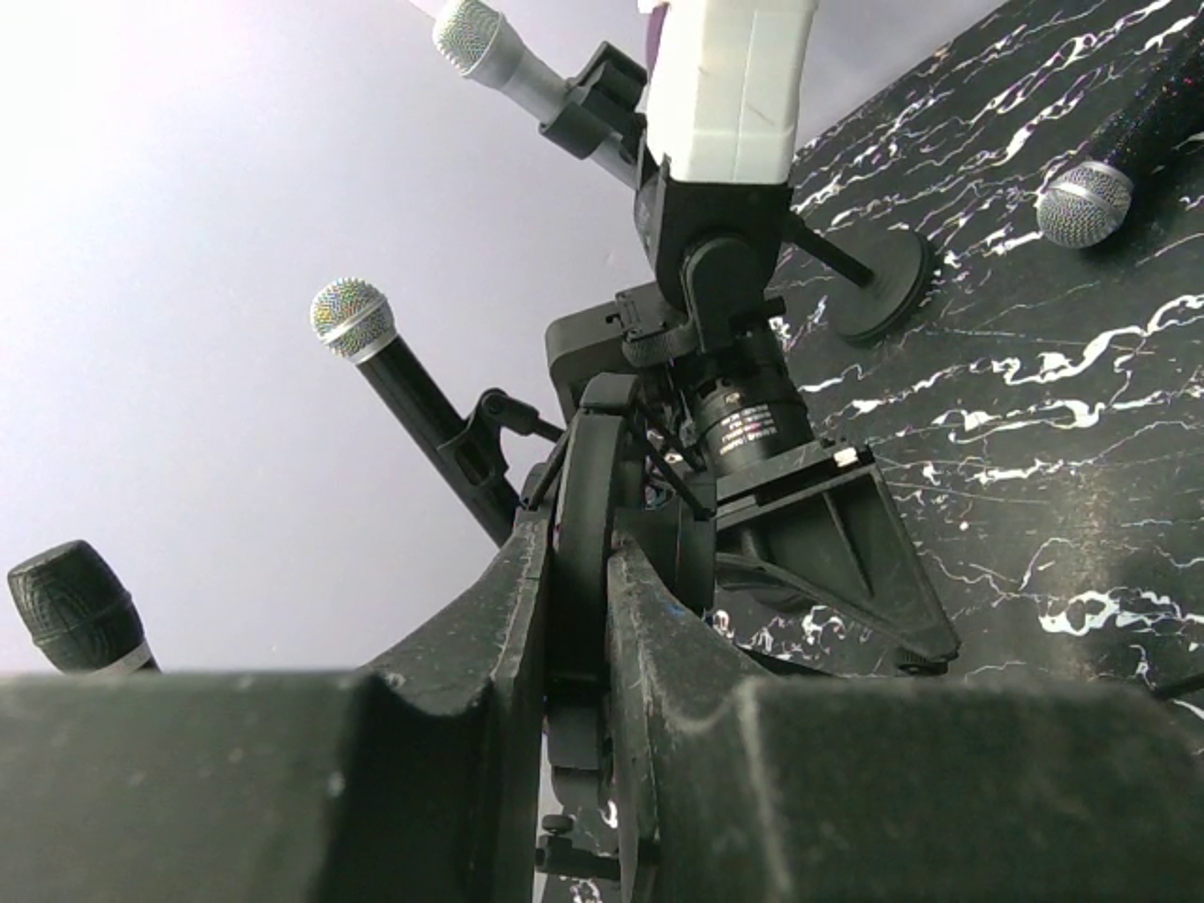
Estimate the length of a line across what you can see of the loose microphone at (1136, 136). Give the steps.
Physical size ≈ 4.2 cm
Opposite edges: (1113, 117), (1162, 158)
Size in pixels = √((1162 - 1113)² + (158 - 117)²) = 64 px
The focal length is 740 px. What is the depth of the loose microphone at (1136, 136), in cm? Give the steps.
Depth = focal length · physical size / size in pixels = 740 · 4.2 / 64 = 48.6 cm
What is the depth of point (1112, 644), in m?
0.399
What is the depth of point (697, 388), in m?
0.377
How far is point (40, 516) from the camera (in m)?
0.629
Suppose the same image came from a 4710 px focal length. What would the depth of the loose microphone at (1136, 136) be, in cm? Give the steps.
Depth = focal length · physical size / size in pixels = 4710 · 4.2 / 64 = 309.1 cm
